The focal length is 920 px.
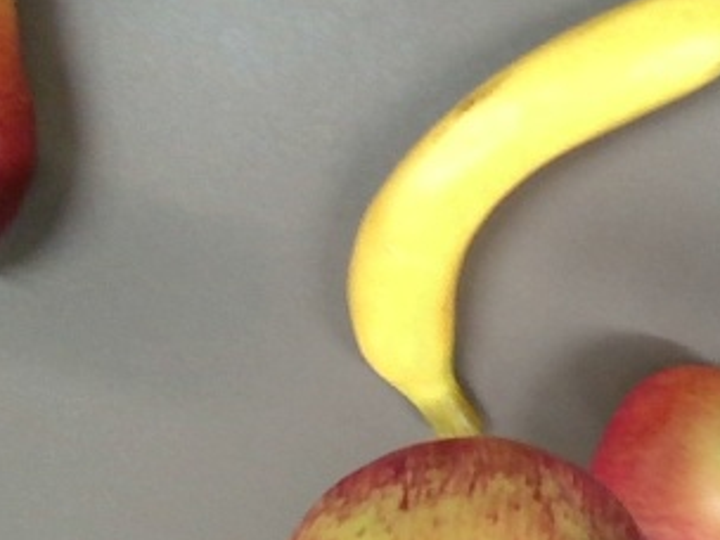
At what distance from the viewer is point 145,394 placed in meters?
0.384

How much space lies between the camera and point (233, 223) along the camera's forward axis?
0.365 metres

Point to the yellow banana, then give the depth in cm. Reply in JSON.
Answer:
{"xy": [491, 178], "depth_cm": 30.5}

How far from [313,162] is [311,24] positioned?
4.9 centimetres

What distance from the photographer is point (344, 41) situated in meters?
0.345

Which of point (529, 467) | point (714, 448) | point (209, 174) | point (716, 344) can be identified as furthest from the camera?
point (209, 174)

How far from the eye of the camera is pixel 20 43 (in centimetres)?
34.9

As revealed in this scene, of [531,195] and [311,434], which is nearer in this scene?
[531,195]

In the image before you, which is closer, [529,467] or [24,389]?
[529,467]

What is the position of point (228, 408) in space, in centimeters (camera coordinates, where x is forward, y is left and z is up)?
(37.8, 5.1, -5.6)

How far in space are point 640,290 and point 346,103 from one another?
0.427 feet

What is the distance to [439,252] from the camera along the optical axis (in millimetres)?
315

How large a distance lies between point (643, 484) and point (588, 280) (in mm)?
88

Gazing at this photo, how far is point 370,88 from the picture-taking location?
0.347 m

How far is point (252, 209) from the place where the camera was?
36.3cm

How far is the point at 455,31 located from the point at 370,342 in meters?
0.116

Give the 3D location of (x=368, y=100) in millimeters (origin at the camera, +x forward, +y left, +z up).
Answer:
(347, -4, 62)

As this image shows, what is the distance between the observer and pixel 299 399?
1.221 feet
